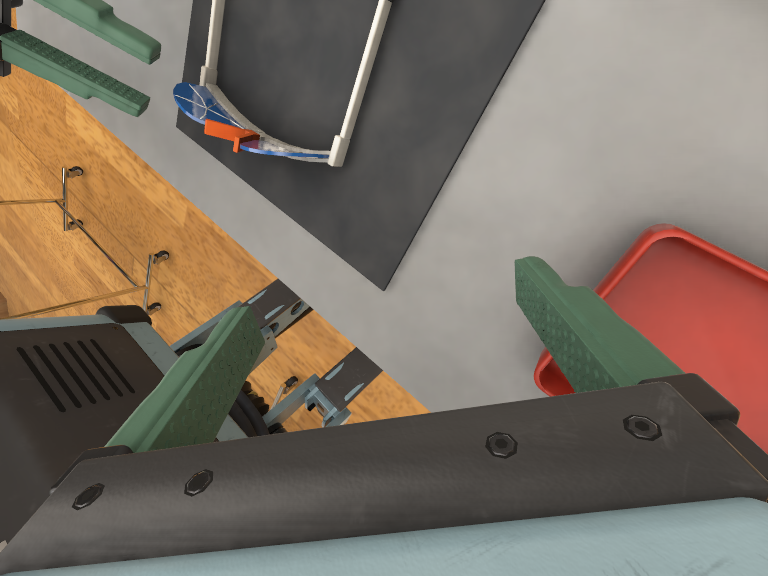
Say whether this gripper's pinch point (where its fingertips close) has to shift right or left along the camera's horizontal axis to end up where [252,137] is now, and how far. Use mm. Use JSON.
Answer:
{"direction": "left", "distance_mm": 95}

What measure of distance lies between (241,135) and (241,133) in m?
0.019

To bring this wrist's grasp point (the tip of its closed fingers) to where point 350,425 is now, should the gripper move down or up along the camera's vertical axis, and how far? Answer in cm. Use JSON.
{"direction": "down", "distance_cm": 1.8}

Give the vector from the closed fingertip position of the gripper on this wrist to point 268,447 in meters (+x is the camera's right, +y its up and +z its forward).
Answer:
(-0.020, -0.022, -0.088)

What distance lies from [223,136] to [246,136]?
0.074 ft

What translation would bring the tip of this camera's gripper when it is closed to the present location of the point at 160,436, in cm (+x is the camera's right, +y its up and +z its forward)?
(-5.7, -3.2, -6.0)

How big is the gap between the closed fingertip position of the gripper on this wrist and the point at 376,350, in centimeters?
13.9

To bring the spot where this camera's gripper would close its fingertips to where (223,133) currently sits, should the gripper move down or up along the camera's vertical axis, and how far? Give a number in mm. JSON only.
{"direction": "up", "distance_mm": 118}

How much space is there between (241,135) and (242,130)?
0.063 ft

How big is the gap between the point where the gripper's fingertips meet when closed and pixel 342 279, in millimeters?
136

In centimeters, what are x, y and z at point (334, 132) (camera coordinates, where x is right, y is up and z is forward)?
(-3.5, 10.9, 25.0)

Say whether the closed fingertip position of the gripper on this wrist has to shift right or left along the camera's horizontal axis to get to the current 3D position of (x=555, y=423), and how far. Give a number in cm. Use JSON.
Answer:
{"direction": "right", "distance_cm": 2.8}

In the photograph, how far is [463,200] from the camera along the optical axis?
0.720ft

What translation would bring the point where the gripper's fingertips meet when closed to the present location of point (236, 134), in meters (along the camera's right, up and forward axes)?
(-0.107, 0.119, 0.110)

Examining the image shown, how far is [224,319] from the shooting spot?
0.144 m

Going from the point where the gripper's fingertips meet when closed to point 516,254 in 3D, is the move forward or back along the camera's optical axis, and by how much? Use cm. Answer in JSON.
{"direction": "forward", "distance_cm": 5.9}

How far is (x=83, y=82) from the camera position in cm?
23.6

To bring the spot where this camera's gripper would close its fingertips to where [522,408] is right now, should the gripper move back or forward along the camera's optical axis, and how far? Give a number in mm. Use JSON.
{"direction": "back", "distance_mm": 92}

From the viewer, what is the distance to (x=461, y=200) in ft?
0.722

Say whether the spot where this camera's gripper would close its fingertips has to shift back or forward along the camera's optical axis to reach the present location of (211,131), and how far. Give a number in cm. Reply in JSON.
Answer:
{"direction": "forward", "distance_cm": 10.2}
